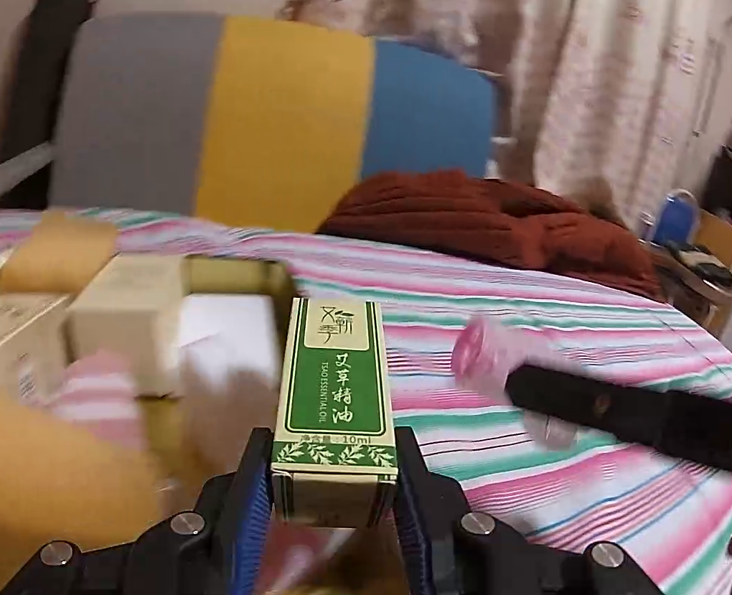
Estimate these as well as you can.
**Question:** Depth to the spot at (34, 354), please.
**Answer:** The camera is 16.0 centimetres from the spot at (34, 354).

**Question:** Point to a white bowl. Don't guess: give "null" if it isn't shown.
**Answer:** null

